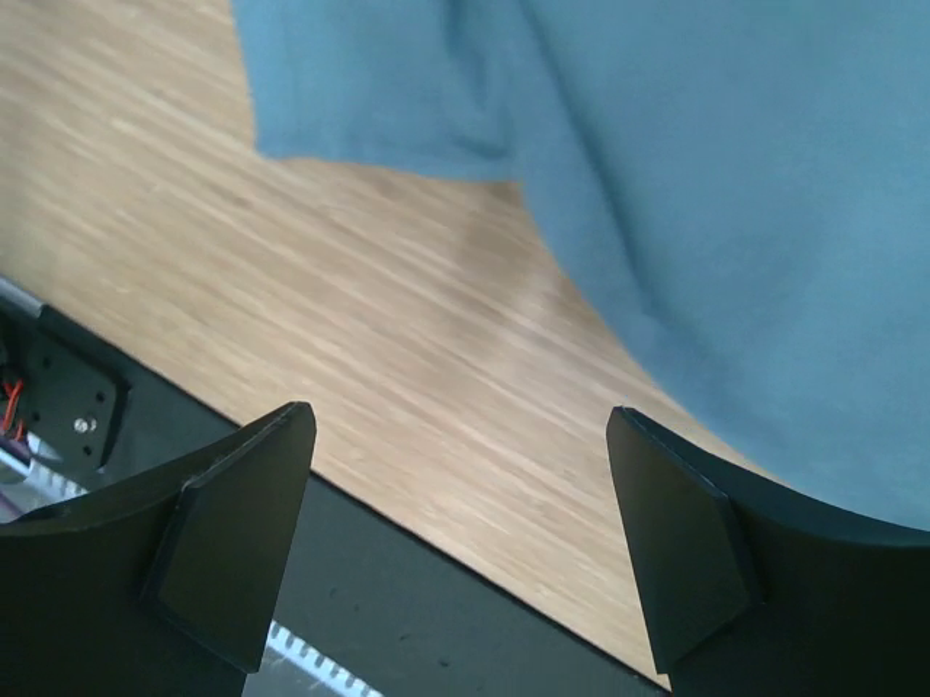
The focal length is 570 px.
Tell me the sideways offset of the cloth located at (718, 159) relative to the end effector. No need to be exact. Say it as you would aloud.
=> ten centimetres right
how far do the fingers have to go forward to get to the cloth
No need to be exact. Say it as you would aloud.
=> eleven centimetres
